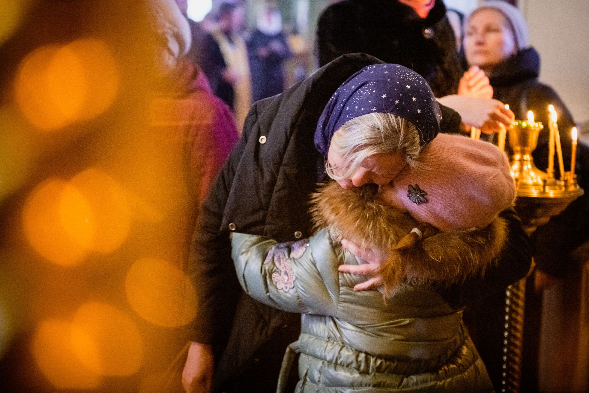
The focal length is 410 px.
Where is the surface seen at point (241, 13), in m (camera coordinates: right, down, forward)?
(-0.34, -1.16, 2.60)

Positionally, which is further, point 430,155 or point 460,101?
point 460,101

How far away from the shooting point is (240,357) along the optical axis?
1040 mm

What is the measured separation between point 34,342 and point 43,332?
0.10 ft

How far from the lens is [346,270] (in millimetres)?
828

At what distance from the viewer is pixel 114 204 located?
1142 millimetres

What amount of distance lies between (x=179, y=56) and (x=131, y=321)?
77 centimetres

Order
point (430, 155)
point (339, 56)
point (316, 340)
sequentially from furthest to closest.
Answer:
point (339, 56), point (316, 340), point (430, 155)

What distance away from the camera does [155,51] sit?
110cm

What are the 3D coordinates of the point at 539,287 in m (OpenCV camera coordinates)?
(1.00, 0.37, 1.67)

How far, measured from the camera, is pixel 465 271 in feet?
2.56

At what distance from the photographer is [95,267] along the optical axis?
1.12m

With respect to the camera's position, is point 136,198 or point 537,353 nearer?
point 136,198

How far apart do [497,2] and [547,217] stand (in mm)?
944

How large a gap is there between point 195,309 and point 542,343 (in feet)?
5.35

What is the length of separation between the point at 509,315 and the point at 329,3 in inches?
87.0

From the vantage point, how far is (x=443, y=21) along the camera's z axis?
4.23 ft

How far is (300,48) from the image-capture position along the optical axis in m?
2.88

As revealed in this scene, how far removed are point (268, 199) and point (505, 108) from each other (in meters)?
0.63

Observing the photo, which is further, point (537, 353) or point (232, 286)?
point (537, 353)

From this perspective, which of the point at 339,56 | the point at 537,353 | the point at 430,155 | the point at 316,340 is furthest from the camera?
the point at 537,353

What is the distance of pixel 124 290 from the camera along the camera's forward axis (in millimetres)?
1163

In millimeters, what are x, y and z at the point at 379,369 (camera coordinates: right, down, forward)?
(175, 354, 840)
